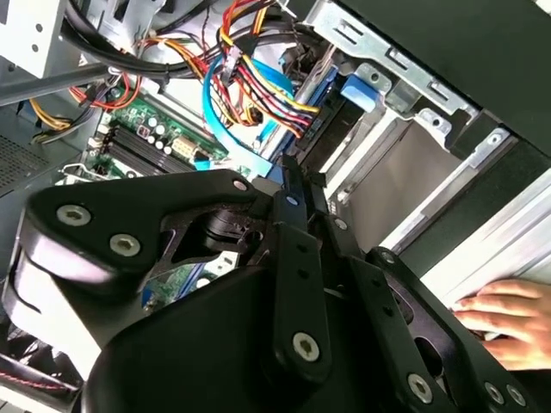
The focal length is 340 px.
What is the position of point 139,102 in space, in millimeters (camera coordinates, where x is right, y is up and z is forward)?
(-127, 95, 317)

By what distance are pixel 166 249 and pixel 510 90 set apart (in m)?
0.141

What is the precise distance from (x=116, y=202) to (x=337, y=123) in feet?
0.390

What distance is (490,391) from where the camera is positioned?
0.257ft

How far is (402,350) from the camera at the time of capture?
74mm

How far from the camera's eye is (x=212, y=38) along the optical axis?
292 millimetres

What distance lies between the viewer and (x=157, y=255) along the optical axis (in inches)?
2.84

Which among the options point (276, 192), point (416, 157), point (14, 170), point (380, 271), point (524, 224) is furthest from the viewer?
point (524, 224)

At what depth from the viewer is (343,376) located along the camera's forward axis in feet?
0.231

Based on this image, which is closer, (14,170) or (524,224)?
(14,170)

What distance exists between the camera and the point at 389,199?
25.6 cm

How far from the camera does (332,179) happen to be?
182mm

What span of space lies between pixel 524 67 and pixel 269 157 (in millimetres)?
117

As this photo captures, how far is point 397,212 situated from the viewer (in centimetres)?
23.0

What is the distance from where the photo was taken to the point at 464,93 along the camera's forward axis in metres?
0.137

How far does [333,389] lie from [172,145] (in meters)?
0.292

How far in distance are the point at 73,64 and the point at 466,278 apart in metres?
0.430

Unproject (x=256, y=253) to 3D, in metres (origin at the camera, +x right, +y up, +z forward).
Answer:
(-0.005, -0.015, 0.108)

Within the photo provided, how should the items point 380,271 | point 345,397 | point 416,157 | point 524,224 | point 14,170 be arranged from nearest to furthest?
point 345,397 < point 380,271 < point 416,157 < point 14,170 < point 524,224

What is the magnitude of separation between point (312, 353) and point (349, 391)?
0.043ft

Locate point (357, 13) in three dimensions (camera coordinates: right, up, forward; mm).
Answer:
(32, 73, 128)

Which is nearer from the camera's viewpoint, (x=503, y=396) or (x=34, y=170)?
(x=503, y=396)

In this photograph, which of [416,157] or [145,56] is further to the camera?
[145,56]
